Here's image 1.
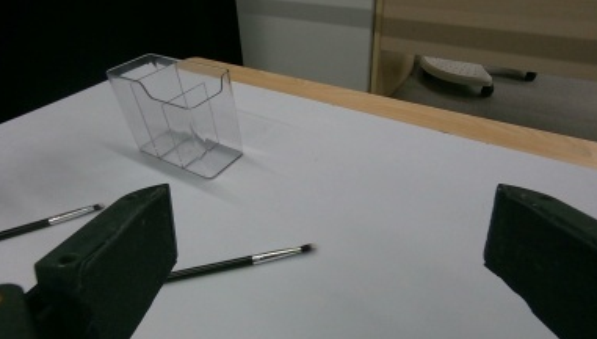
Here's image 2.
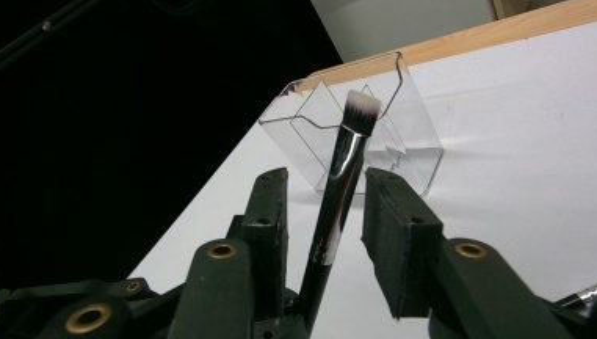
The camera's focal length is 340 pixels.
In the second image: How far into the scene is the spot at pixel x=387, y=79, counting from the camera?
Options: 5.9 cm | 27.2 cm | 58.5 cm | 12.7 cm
27.2 cm
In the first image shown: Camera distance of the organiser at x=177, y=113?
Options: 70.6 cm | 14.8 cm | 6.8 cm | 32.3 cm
32.3 cm
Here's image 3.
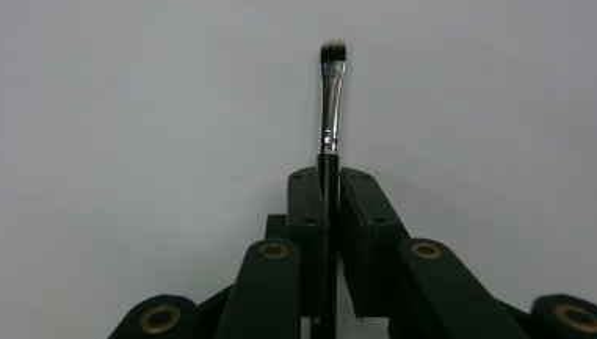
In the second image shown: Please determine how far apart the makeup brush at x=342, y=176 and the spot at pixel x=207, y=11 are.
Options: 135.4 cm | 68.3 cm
135.4 cm
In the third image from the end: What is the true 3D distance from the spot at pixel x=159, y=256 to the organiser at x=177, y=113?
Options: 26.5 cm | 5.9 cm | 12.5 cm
26.5 cm
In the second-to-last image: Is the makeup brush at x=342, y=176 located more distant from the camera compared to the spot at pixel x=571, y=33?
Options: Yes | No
No
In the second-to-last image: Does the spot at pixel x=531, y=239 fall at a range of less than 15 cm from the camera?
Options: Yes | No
No
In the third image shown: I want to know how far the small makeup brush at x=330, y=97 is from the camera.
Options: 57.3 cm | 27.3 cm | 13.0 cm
13.0 cm
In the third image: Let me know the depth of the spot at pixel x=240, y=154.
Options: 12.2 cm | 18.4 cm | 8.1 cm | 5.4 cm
12.2 cm
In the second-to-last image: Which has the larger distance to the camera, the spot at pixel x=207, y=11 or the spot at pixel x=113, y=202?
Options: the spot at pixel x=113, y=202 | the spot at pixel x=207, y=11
the spot at pixel x=207, y=11
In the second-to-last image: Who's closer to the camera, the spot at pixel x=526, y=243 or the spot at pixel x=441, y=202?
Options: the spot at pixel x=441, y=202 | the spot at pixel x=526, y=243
the spot at pixel x=526, y=243
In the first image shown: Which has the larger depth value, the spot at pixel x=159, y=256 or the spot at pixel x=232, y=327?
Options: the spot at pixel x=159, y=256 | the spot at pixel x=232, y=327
the spot at pixel x=232, y=327
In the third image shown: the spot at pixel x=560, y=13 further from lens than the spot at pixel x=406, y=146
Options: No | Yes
Yes
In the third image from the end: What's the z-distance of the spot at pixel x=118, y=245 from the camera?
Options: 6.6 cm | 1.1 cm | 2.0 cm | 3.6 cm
6.6 cm
